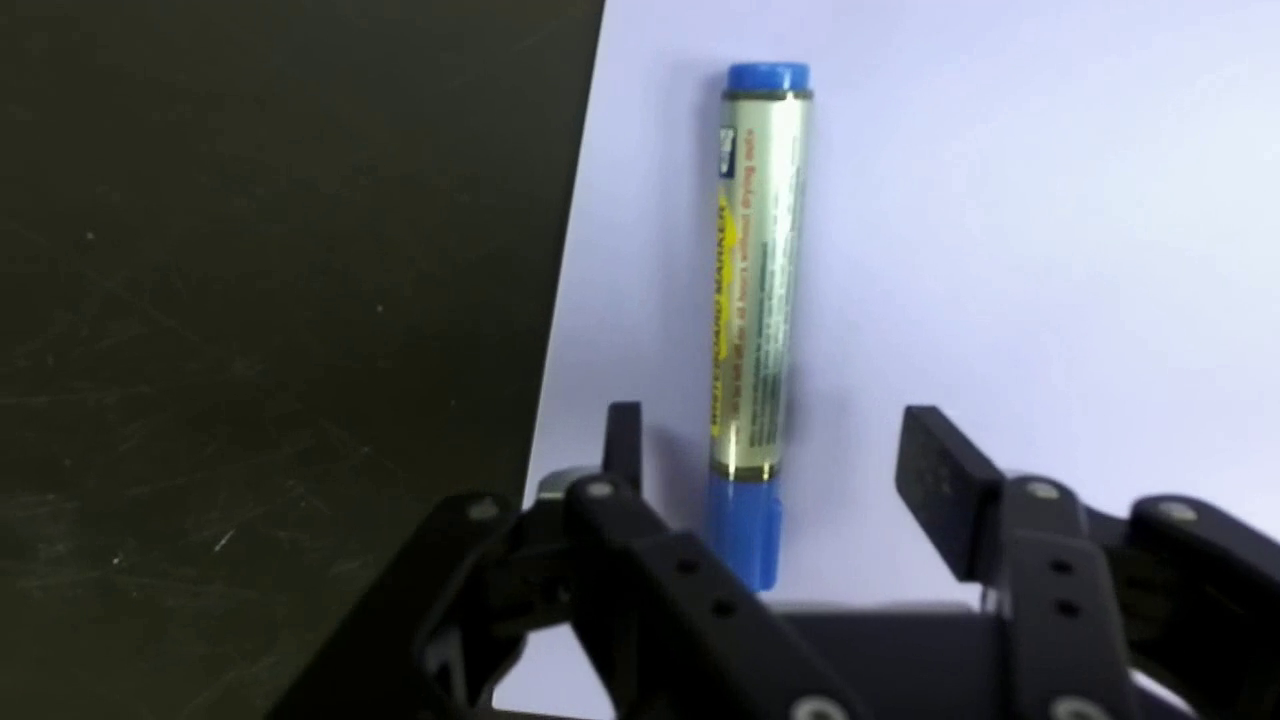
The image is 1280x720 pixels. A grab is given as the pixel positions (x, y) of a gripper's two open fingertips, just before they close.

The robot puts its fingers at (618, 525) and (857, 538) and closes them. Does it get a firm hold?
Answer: No

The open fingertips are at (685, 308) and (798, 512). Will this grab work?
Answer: No

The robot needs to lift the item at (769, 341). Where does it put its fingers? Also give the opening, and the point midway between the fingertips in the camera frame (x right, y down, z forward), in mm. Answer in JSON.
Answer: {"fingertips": [[668, 328], [830, 327]], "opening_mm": 40, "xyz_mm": [26, -9, 181]}

